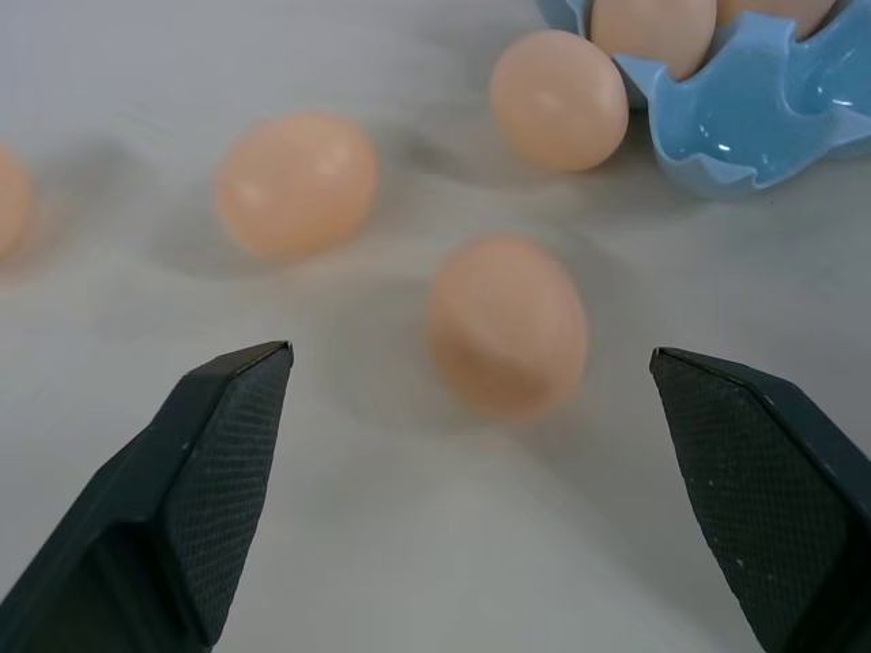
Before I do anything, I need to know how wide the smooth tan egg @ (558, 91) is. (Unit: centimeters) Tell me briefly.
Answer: roughly 3.8 cm
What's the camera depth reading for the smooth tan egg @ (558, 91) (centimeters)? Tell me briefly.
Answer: Roughly 15.7 cm.
